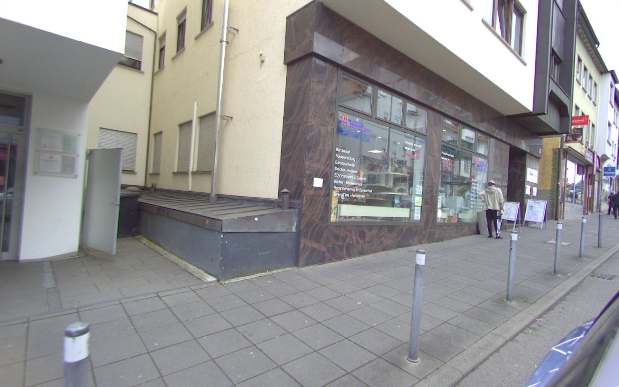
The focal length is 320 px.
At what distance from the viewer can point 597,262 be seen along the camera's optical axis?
690 centimetres

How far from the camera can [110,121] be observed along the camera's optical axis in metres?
12.5

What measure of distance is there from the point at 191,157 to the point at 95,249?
3918 mm

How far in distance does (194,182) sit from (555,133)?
14.6m

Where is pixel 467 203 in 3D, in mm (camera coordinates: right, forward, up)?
(5487, 10832, -456)

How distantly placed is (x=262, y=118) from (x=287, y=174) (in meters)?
1.51

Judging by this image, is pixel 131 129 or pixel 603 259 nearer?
pixel 603 259

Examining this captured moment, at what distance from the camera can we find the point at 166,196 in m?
9.77

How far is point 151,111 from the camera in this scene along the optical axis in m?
13.3

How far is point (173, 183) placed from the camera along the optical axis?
1059 cm

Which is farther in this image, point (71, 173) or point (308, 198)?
point (71, 173)

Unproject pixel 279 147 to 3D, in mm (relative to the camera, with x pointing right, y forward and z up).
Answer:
(-490, 6082, 773)

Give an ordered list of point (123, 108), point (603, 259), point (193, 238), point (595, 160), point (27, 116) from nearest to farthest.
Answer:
point (193, 238) → point (27, 116) → point (603, 259) → point (123, 108) → point (595, 160)

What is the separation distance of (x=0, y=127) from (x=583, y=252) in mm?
12266

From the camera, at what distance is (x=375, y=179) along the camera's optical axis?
352 inches

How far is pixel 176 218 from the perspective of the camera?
242 inches

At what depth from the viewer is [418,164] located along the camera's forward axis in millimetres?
8198

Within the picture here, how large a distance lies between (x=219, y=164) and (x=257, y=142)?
178 centimetres

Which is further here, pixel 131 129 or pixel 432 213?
pixel 131 129

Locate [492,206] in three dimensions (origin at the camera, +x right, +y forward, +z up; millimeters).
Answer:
(5610, 9579, -493)

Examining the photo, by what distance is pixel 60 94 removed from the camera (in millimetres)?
5795

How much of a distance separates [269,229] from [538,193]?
1396 centimetres

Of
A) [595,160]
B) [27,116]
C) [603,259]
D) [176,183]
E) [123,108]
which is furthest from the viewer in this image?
[595,160]
